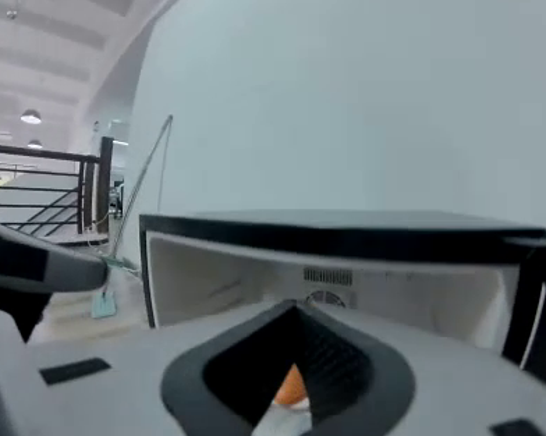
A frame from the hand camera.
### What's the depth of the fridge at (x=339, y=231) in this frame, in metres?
0.129 m

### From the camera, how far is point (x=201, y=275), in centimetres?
32.6 cm

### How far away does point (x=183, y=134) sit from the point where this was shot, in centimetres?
89.2 cm

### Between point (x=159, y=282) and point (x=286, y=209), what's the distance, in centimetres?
37.9 cm

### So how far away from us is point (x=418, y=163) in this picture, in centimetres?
37.7 cm

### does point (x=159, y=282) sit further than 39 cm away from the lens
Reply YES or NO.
NO

